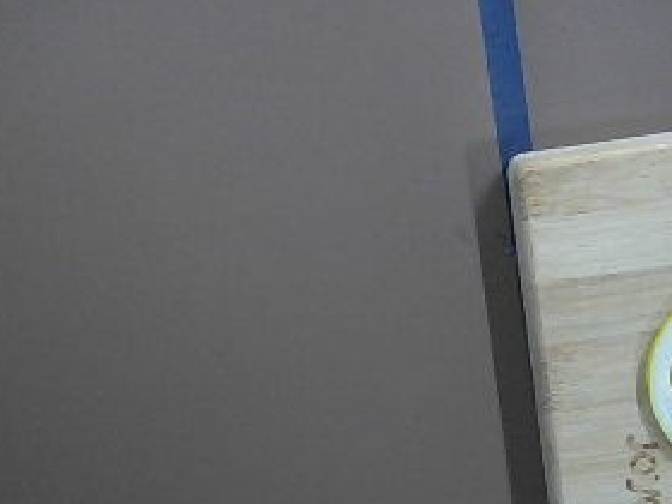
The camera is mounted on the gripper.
**camera to the spot at pixel column 577, row 363 distance pls**
The z-distance from the camera to the spot at pixel column 577, row 363 is 0.320 m.

**How much distance separates the camera from the spot at pixel column 46, row 243?**
Seen from the camera, the spot at pixel column 46, row 243 lies at a depth of 0.333 m.

**Estimate, in the real 3D scene, the distance from the spot at pixel column 577, row 363 to the spot at pixel column 46, row 243.**
The distance of the spot at pixel column 577, row 363 from the spot at pixel column 46, row 243 is about 0.159 m.

**Range to the spot at pixel column 279, row 109?**
From the lens, the spot at pixel column 279, row 109 is about 0.325 m away.

**Camera distance of the spot at pixel column 246, row 339?**
Judging by eye, the spot at pixel column 246, row 339 is 0.336 m from the camera.

